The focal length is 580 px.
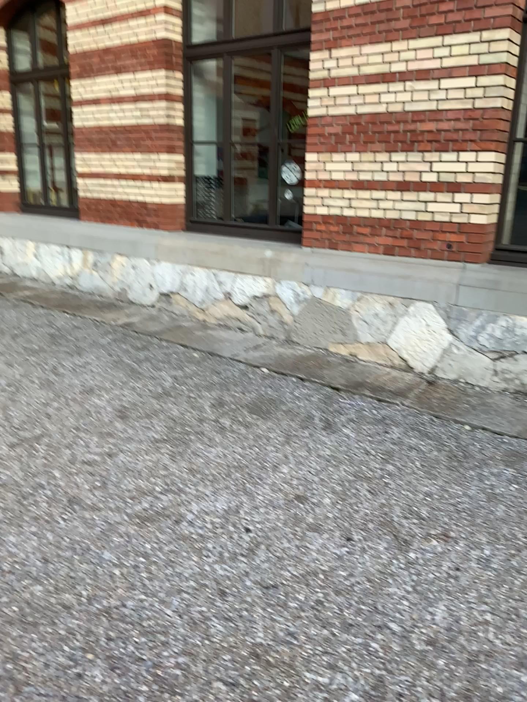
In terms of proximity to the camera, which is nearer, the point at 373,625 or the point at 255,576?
the point at 373,625

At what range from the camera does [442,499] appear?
2.86 metres

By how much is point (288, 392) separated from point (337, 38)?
2.79m

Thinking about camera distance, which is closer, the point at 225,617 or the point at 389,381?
the point at 225,617

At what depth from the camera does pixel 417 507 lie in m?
2.78

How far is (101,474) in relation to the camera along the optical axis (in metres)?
2.99

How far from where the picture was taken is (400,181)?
445cm

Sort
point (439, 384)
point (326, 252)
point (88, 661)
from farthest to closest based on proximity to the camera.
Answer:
point (326, 252) > point (439, 384) > point (88, 661)

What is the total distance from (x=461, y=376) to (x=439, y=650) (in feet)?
8.66

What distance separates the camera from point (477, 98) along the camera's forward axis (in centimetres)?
397

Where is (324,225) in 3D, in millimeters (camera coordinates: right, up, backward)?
(521, 1004, -4930)

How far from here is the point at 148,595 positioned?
2176mm

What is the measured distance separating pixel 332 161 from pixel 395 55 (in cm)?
90

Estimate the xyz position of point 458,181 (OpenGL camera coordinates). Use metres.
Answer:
(1.41, 1.17, -4.18)

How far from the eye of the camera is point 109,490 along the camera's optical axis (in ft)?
9.34

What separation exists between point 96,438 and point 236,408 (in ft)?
3.05

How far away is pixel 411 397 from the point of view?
13.3 ft

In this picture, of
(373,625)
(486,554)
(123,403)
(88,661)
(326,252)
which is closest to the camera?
(88,661)

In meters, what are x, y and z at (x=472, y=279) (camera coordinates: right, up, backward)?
(1.50, 0.46, -4.16)

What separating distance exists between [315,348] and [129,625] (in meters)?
3.19

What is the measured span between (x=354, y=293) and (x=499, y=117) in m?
1.64

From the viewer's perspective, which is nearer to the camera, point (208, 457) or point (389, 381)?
point (208, 457)

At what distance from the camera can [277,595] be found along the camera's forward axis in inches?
86.7
